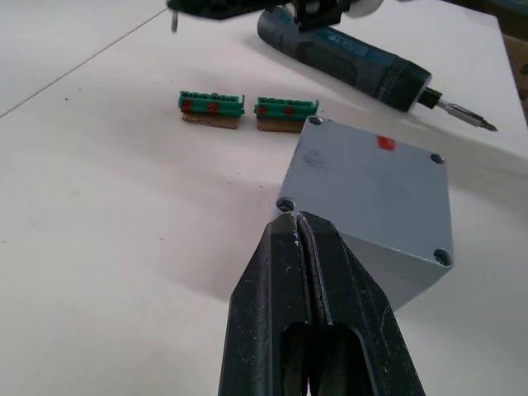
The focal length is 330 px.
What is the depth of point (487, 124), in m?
0.290
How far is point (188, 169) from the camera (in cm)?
22.2
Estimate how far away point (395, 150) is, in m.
0.167
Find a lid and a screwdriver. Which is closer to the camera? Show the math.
Lid: pixel (373, 177), depth ≈ 14.7 cm
Screwdriver: pixel (346, 58), depth ≈ 29.4 cm
Depths: 14.7 < 29.4
Closer: lid
